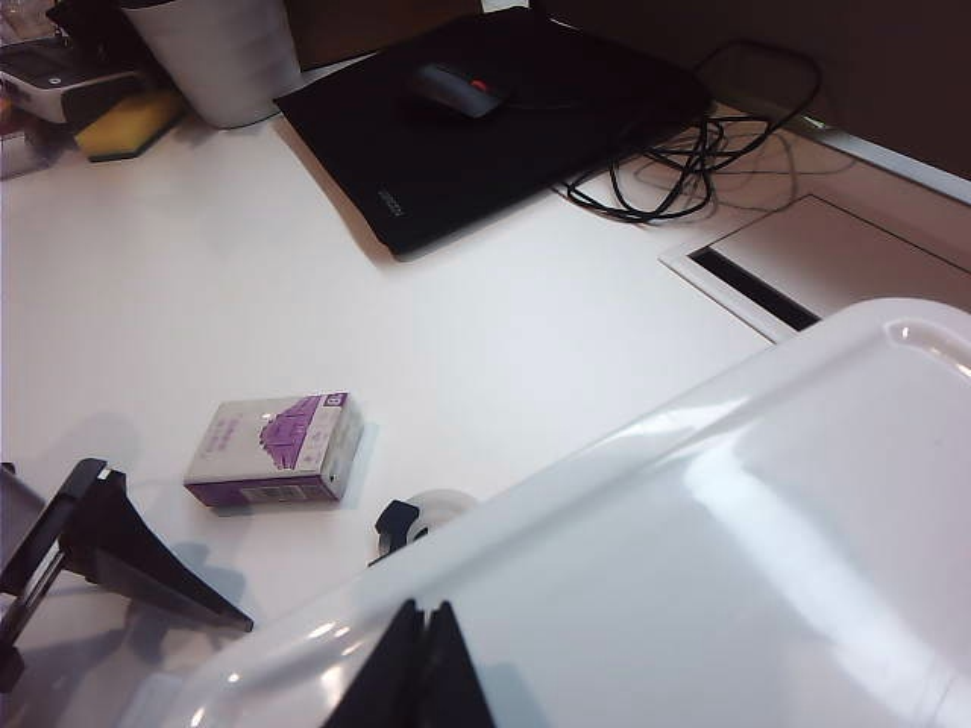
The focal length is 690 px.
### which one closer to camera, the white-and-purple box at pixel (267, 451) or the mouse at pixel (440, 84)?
The nearer one is the white-and-purple box.

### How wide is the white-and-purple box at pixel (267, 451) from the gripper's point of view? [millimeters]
About 55 mm, judging by the image.

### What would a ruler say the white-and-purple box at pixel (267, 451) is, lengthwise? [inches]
It measures roughly 3.2 in.

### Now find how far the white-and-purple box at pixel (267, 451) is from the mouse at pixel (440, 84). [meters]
Roughly 0.375 m.

